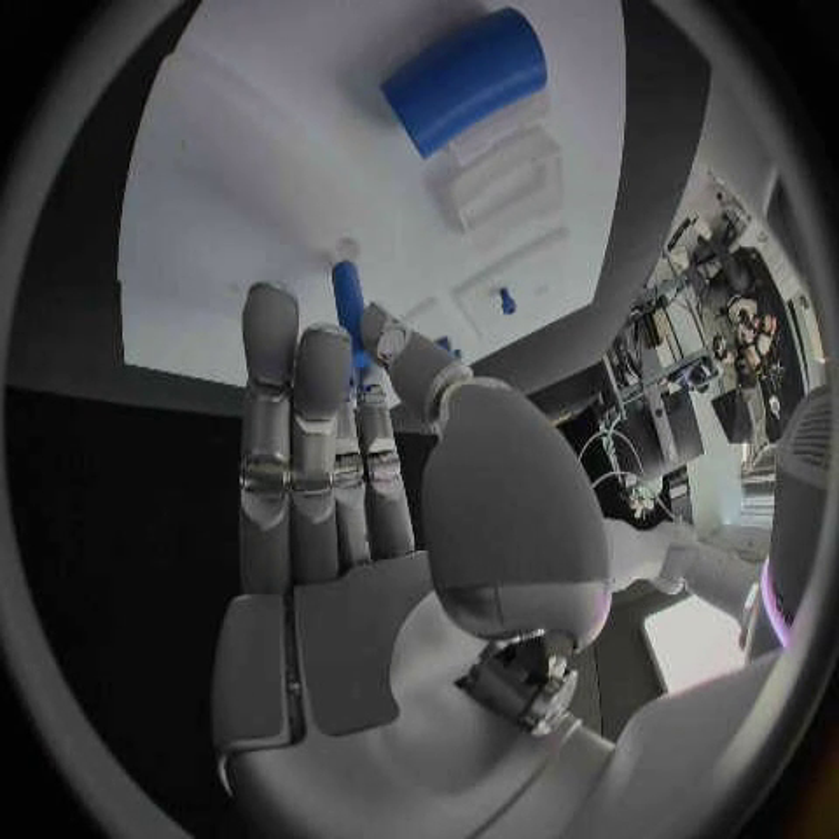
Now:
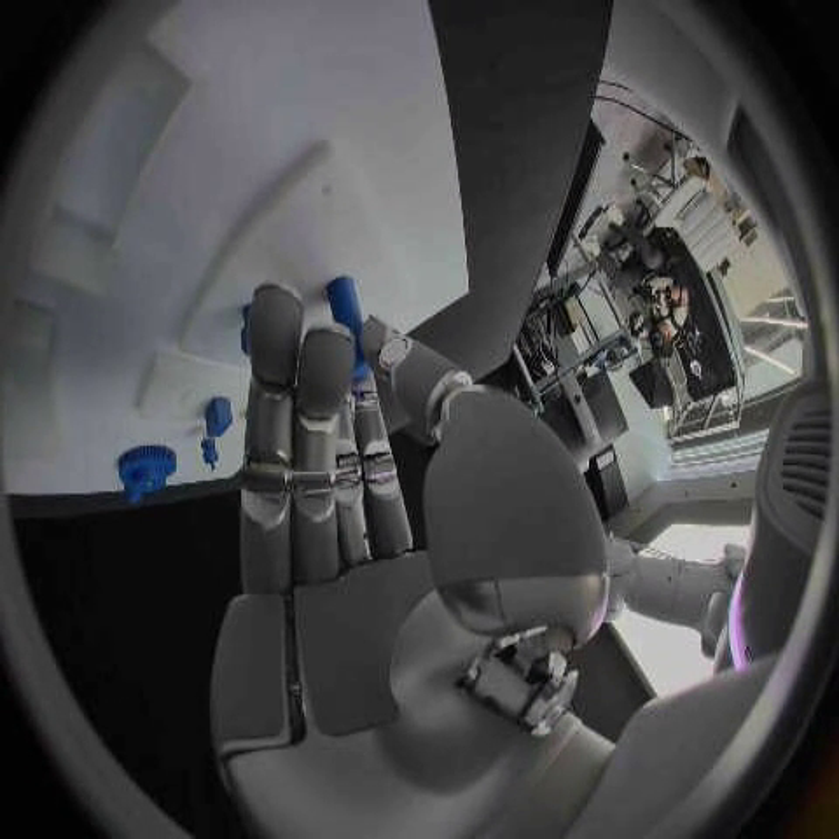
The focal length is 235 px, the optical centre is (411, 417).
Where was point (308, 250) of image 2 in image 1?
[541, 266]
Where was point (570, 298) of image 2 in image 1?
[658, 310]
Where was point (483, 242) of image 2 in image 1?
[610, 271]
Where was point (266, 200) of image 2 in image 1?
[540, 239]
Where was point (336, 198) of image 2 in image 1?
[562, 246]
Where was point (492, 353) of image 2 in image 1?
[593, 351]
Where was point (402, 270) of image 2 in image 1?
[570, 283]
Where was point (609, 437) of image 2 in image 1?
[685, 457]
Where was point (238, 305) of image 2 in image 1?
[499, 283]
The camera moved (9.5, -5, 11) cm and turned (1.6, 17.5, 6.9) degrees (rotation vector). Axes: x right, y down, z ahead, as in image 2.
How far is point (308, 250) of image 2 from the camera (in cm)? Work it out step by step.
Match in image 1: (541, 266)
Lens distortion: too large to triangulate
Estimated depth ≈ 9.6 cm
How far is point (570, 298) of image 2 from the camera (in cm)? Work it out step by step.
Match in image 1: (658, 310)
Lens distortion: too large to triangulate
Estimated depth ≈ 105.4 cm
